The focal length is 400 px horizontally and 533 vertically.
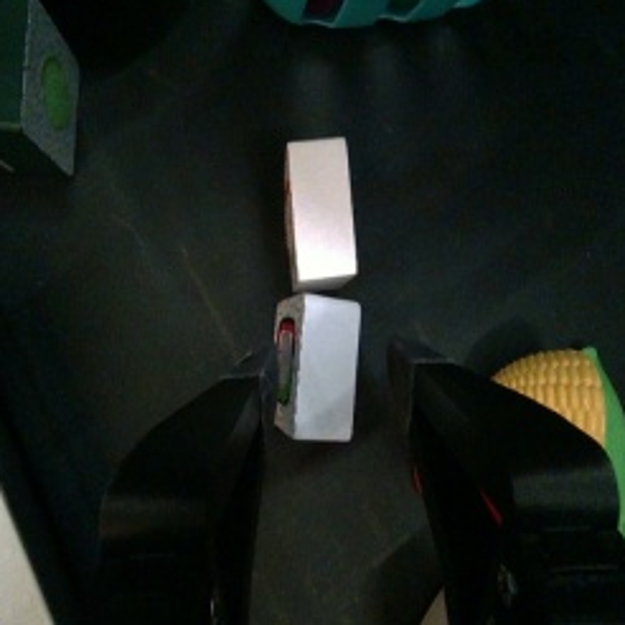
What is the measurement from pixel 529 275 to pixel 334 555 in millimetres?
128

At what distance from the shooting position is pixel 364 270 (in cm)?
17.5

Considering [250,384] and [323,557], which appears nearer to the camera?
[250,384]

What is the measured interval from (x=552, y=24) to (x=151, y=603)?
23.8cm

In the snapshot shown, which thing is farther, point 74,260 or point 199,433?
point 74,260

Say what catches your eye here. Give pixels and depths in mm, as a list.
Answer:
- black table [471,189]: 182 mm

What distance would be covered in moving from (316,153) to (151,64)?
0.09 m

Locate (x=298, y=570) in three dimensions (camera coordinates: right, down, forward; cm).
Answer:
(-0.6, 8.0, 16.5)

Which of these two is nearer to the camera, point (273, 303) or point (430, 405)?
point (430, 405)

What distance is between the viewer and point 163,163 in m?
0.17

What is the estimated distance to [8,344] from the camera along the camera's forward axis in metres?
0.16

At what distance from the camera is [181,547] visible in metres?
0.07

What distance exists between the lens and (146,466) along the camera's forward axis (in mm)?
76

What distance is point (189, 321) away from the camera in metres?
0.17

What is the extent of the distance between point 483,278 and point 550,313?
3.4 cm

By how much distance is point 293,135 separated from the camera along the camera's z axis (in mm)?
176

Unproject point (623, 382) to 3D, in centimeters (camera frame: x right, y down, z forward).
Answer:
(14.5, 2.4, 18.4)

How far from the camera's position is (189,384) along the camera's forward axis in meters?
0.16
